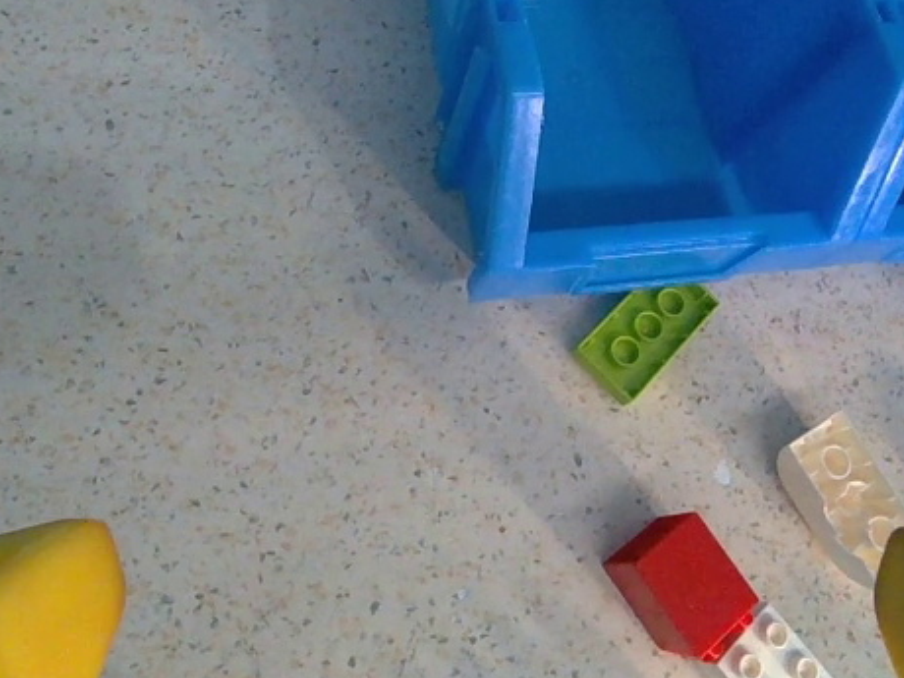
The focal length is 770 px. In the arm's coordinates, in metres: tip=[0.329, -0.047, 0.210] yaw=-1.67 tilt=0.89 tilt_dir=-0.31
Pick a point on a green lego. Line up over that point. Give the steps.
Green lego: at (647, 339)
Going straight down, the gripper lands at: (361, 589)
Error right in the picture ≈ 0.110 m
Error up in the picture ≈ 0.098 m
Picture right, in the arm's axes = (cos(yaw), sin(yaw)) = (cos(-1.67), sin(-1.67)) = (-0.099, -0.995)
Picture up, in the arm's axes = (-sin(yaw), cos(yaw)) = (0.995, -0.099)
Move = error right × picture right + error up × picture up = 0.110 × (-0.099, -0.995) + 0.098 × (0.995, -0.099) = (0.087, -0.119) m
Goal = tip + move = (0.329, -0.047) + (0.087, -0.119) = (0.416, -0.166) m
Length of the move = √(0.087² + (-0.119)²) = 0.147 m
Lined up before moving (within 0.02 m)? 0.147 ≥ 0.02, so no
